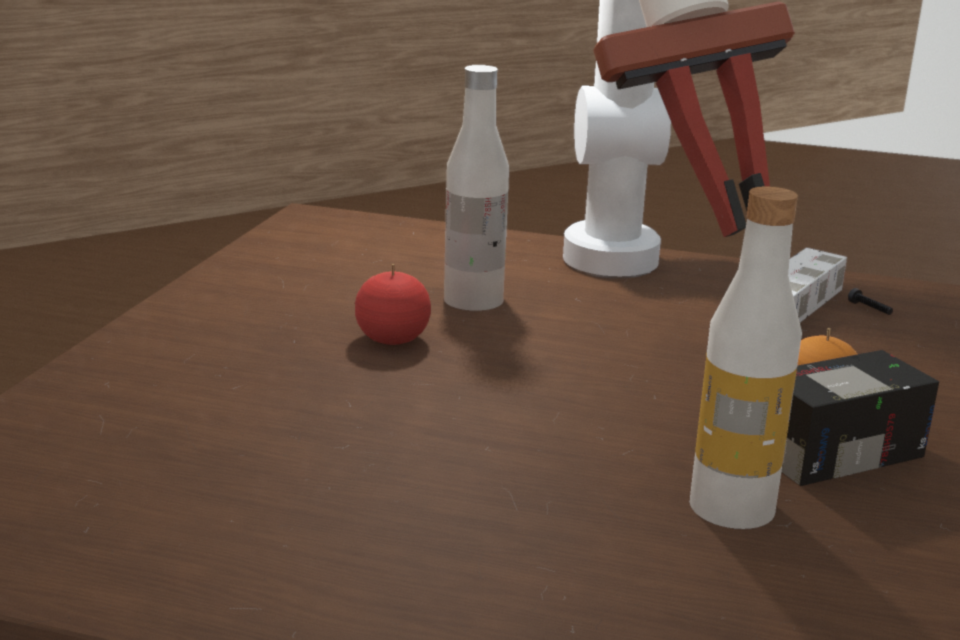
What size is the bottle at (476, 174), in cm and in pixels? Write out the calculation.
Real size: about 23.4 cm
Edges: (472, 309), (481, 66)
Size in pixels = sqrt((481 - 472)^2 + (309 - 66)^2) = 243 px
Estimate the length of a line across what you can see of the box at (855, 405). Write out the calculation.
Real size: about 8.9 cm
Edges: (846, 356), (868, 469)
Size in pixels = sqrt((868 - 846)^2 + (469 - 356)^2) = 115 px
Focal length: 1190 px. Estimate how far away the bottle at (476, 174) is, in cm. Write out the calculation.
Distance = focal length * real size / size in pixels = 1190 * 23.4 / 243 = 114.6 cm
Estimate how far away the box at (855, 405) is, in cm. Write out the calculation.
Distance = focal length * real size / size in pixels = 1190 * 8.9 / 115 = 92.1 cm
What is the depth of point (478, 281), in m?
1.159
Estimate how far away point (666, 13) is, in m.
0.818
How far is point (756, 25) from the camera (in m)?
0.834
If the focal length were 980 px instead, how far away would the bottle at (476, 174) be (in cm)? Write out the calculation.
Distance = focal length * real size / size in pixels = 980 * 23.4 / 243 = 94.4 cm
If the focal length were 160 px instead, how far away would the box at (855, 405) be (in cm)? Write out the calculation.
Distance = focal length * real size / size in pixels = 160 * 8.9 / 115 = 12.4 cm
